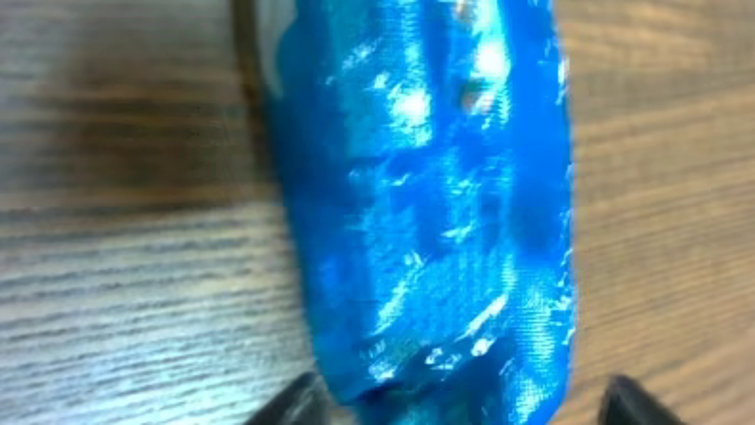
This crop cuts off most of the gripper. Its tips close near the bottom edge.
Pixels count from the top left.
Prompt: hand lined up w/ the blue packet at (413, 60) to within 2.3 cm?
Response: Nope.

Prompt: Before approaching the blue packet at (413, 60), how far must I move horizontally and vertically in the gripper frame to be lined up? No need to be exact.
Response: Left 1 cm and up 5 cm.

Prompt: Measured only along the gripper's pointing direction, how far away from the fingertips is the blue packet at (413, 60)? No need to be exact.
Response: 3 cm.

